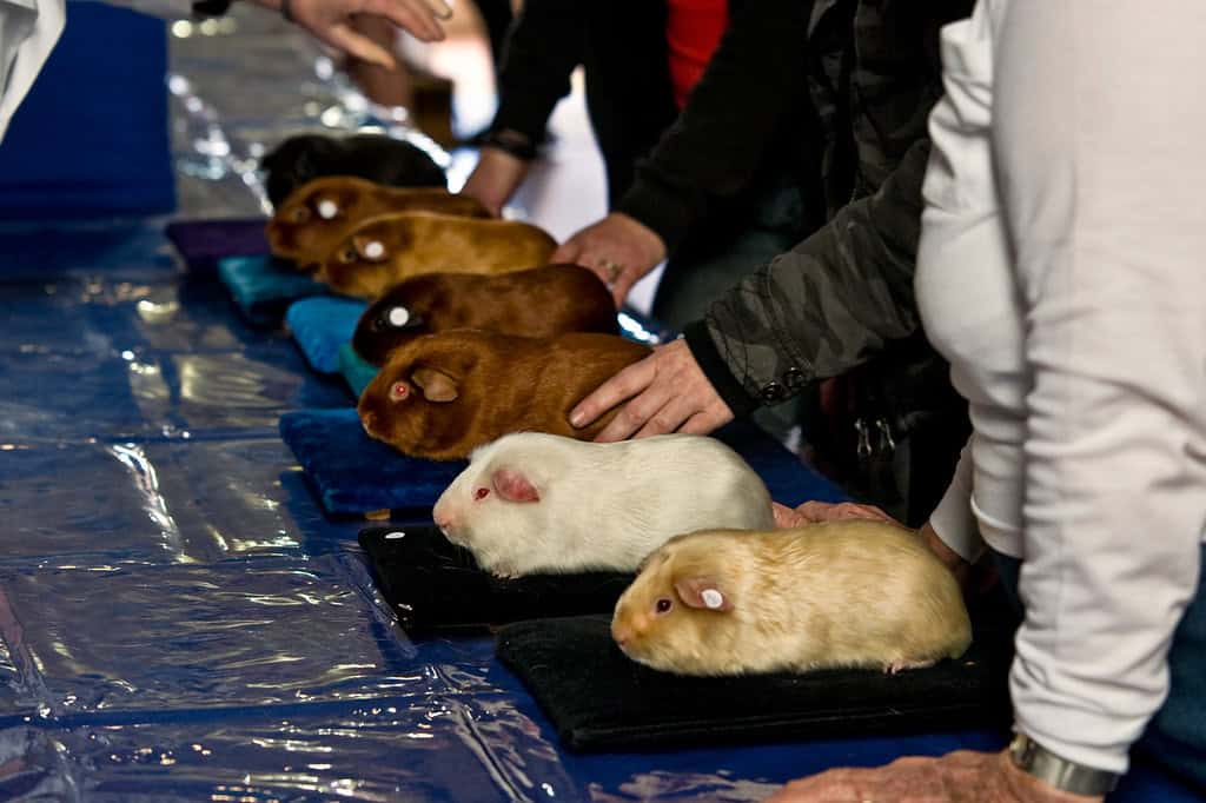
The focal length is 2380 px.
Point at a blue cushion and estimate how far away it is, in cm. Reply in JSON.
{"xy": [264, 287], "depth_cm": 259.4}
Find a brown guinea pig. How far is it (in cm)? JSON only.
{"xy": [793, 602], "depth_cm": 165.9}
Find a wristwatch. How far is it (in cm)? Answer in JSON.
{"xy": [1059, 768], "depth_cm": 143.0}
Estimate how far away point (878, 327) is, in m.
1.883
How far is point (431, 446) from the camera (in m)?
2.080
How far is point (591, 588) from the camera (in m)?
1.822
